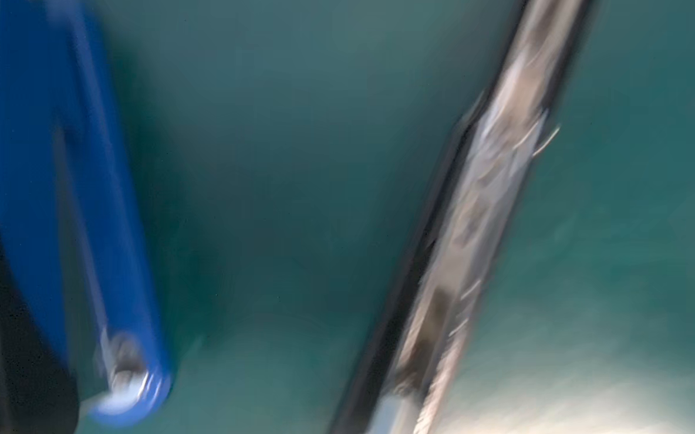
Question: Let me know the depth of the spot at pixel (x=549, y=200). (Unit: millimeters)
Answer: 143 mm

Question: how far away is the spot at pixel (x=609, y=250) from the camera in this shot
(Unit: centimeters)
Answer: 13.9 cm

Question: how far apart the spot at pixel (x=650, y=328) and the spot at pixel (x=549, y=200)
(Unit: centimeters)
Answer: 6.1 cm

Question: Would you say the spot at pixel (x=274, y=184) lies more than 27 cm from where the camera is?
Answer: no

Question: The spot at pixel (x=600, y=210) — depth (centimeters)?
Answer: 14.0 cm

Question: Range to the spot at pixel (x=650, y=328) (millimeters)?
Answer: 135 mm

